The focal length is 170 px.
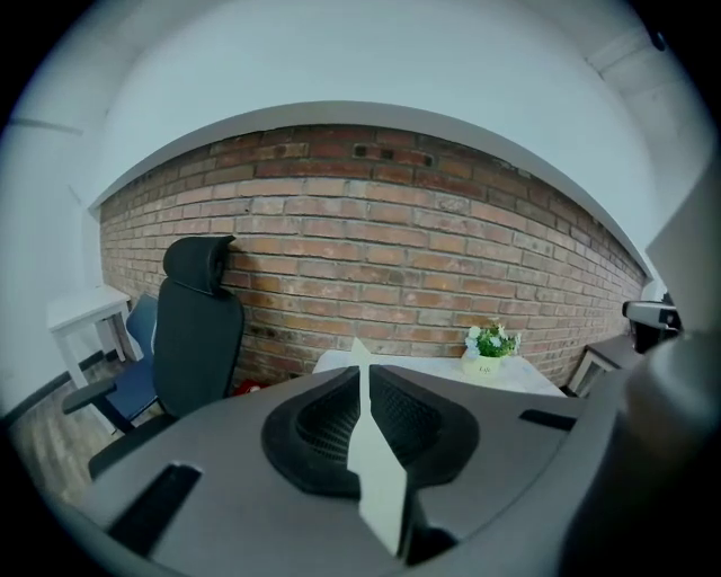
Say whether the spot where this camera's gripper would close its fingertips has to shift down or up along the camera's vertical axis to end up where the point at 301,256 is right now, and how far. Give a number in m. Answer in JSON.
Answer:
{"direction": "up", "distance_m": 0.138}

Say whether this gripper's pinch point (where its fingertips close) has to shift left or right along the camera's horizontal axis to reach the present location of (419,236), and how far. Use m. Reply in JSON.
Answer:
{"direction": "right", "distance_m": 0.153}

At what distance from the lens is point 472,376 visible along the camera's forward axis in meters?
0.442

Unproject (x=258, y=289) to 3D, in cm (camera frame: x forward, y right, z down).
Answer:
(49.9, -33.2, 1.2)

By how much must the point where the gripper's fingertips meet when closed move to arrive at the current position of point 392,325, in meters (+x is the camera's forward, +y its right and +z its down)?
(0.403, 0.087, 0.070)

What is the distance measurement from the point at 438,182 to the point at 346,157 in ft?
0.885

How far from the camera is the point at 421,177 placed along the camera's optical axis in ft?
1.370

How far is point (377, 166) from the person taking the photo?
415 millimetres

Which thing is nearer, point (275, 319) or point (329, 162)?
point (329, 162)

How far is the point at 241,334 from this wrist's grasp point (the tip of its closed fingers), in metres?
0.346

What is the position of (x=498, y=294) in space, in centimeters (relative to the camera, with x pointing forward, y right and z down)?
(48.4, 45.9, 3.2)

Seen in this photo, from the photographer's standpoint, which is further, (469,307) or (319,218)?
(469,307)

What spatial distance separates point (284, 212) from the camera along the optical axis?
44.8cm

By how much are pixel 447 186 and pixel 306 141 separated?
43.0cm

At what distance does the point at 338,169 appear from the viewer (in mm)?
419

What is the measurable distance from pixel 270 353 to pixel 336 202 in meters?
0.551

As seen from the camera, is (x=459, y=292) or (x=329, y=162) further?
(x=459, y=292)

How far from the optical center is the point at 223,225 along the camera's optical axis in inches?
18.00

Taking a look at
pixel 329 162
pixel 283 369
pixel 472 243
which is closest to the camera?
pixel 329 162

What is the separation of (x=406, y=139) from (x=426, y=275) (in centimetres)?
40.4

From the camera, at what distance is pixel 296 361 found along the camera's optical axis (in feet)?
1.811

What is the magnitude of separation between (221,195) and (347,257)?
19.10 inches

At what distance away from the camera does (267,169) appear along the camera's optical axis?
419 mm

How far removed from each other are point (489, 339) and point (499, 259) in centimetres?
25.7

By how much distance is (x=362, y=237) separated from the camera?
0.459m

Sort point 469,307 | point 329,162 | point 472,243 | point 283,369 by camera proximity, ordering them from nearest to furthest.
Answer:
point 329,162, point 472,243, point 469,307, point 283,369

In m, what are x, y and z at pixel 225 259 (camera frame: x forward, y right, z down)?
(0.471, -0.447, -0.084)
